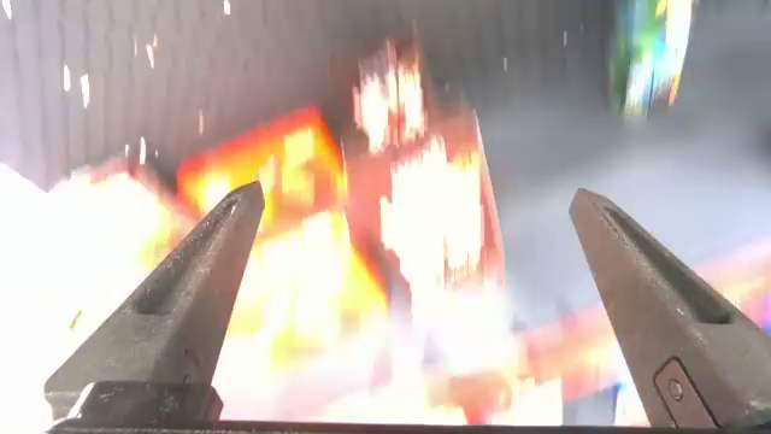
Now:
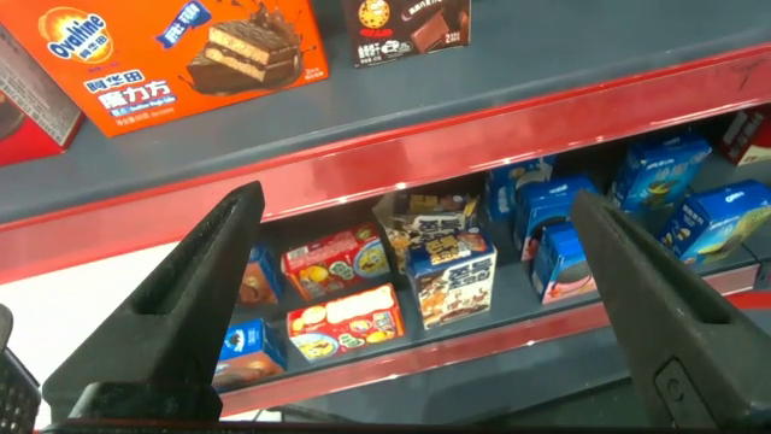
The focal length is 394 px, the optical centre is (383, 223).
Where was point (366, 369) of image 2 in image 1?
out of view
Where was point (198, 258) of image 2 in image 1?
on the gripper
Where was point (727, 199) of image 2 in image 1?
out of view
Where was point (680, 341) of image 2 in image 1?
on the gripper
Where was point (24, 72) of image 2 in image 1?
hidden
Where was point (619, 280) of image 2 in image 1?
on the gripper
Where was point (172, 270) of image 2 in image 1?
on the gripper
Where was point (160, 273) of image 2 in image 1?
on the gripper
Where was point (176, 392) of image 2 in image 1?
on the gripper
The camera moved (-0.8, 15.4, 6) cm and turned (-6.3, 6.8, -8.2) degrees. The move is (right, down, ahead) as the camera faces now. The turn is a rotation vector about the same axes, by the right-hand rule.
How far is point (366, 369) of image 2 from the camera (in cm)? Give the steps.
Match in image 1: out of view, so can't triangulate
Depth by eye ~ 61.0 cm
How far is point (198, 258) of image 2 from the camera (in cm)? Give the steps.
Match in image 1: it moves with the camera, so can't triangulate
Depth by eye ~ 9.5 cm
